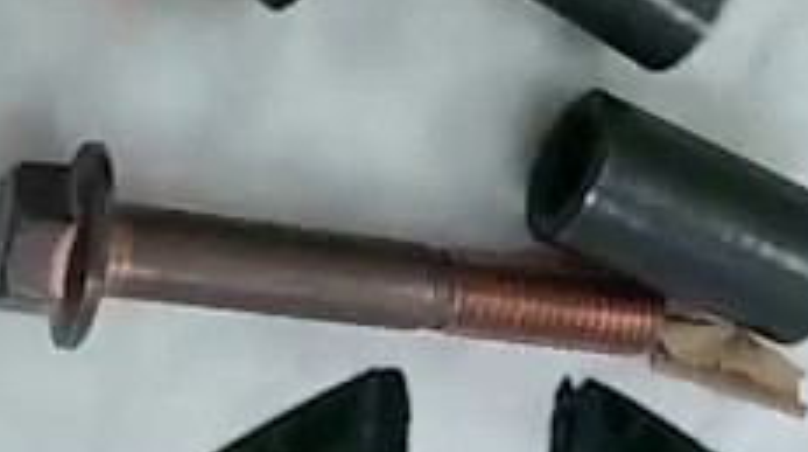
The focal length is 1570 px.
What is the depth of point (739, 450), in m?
0.200
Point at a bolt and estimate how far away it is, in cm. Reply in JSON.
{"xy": [292, 268], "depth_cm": 16.8}
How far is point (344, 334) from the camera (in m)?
0.183
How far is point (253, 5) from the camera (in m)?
0.175
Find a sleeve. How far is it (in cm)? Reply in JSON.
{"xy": [694, 218], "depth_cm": 17.5}
